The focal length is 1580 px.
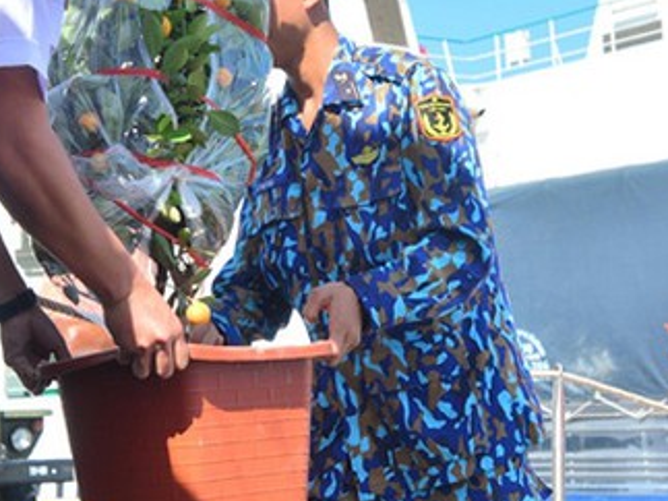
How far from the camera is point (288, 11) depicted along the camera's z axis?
3276mm

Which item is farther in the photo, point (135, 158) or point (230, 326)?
point (230, 326)

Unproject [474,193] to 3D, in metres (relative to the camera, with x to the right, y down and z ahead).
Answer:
(0.29, -0.12, 3.23)

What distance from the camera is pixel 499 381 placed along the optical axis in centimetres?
321

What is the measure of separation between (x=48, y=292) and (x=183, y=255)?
0.55m

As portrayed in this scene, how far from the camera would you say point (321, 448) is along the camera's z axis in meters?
3.27

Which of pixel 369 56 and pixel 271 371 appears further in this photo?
pixel 369 56

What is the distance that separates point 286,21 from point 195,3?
0.57 metres

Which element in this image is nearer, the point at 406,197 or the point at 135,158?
the point at 135,158

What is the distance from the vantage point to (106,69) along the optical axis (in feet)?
8.70

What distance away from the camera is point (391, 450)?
3.22 metres

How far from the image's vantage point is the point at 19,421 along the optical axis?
12.2 meters

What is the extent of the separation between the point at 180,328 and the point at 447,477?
0.96 metres

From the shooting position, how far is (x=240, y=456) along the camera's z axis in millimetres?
2562

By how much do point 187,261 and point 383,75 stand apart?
27.1 inches

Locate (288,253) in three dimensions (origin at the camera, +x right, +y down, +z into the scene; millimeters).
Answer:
(-96, 6, 3352)

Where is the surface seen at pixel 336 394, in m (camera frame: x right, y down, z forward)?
(0.00, 0.29, 3.24)

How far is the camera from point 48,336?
268 cm

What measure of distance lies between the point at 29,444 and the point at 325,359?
384 inches

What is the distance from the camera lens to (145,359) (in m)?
2.35

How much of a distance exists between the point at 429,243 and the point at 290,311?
1.65 feet
